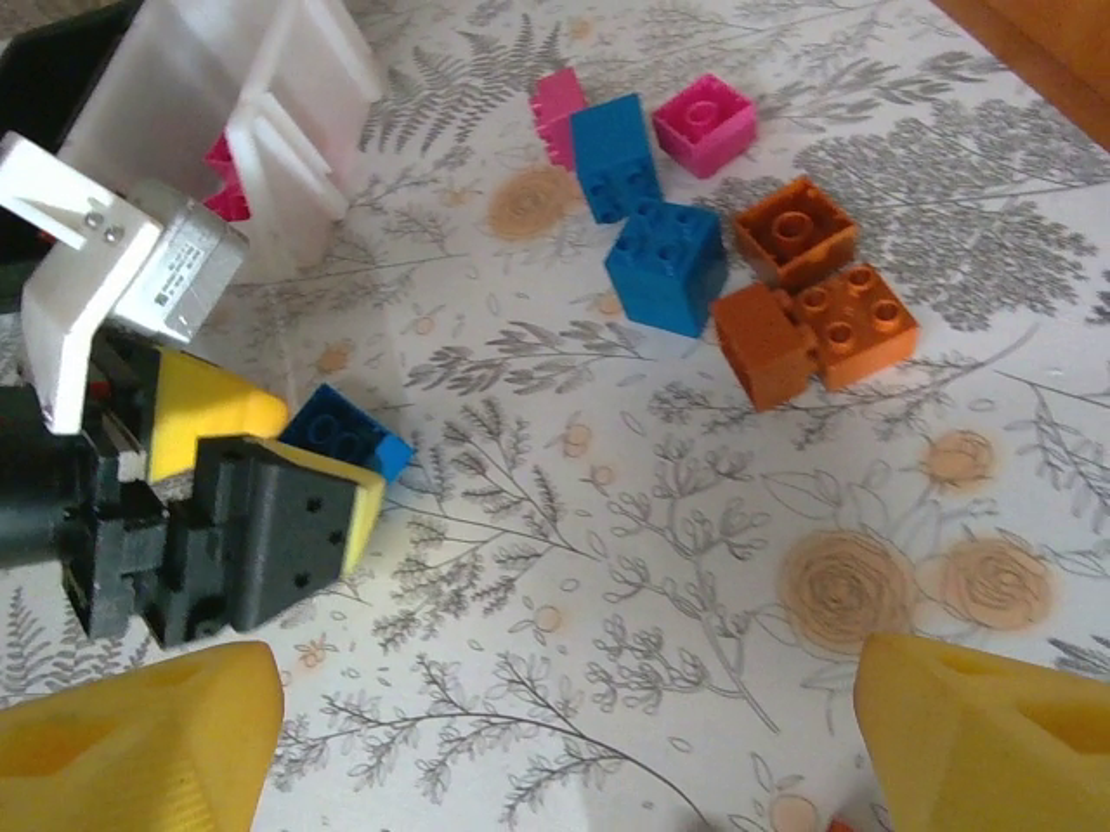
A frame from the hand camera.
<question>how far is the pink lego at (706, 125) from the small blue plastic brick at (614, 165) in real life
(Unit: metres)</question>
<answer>0.044 m.</answer>
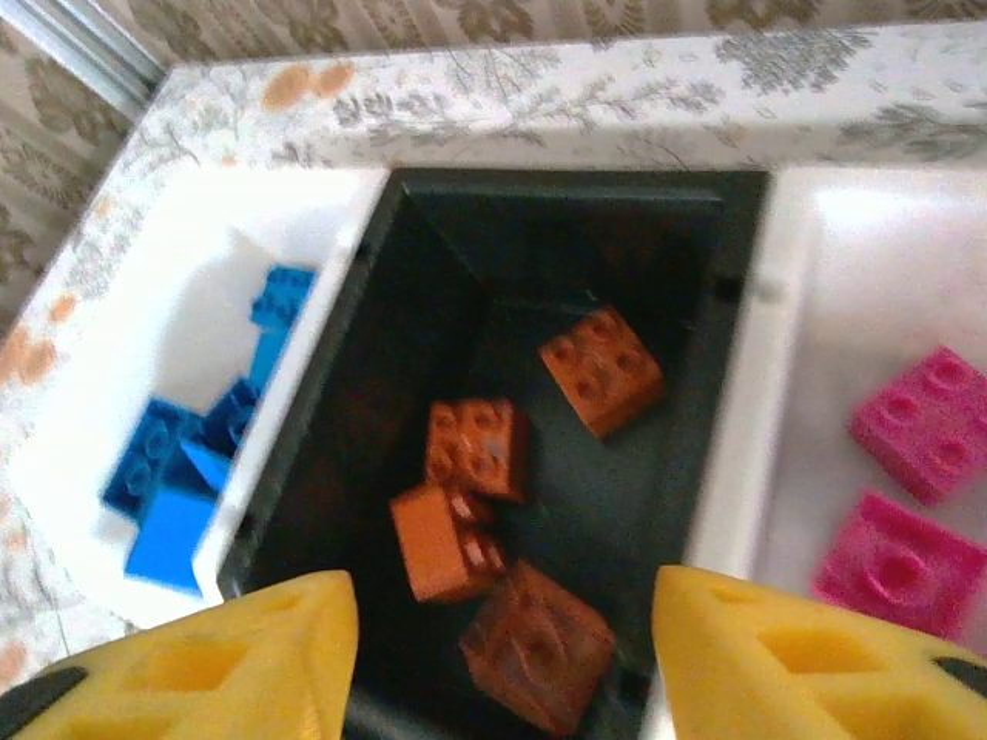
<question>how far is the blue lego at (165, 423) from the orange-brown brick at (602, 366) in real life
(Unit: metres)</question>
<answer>0.182 m.</answer>
